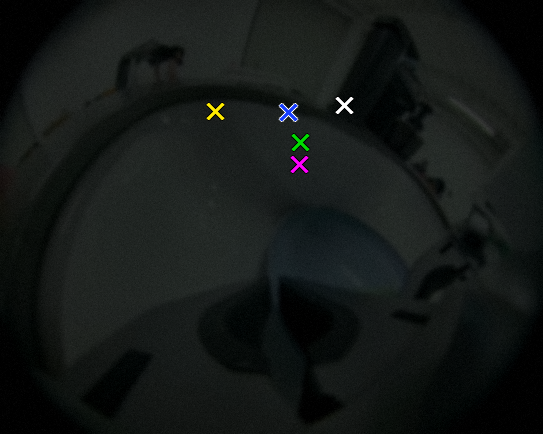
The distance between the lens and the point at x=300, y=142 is 13 cm.
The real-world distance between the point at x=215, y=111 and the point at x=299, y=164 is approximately 10 cm.
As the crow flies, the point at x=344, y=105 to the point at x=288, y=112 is 10 cm.
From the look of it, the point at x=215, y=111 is 9 cm from the camera.
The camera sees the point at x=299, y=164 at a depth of 15 cm.
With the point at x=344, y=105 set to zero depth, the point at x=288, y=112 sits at -2 cm.
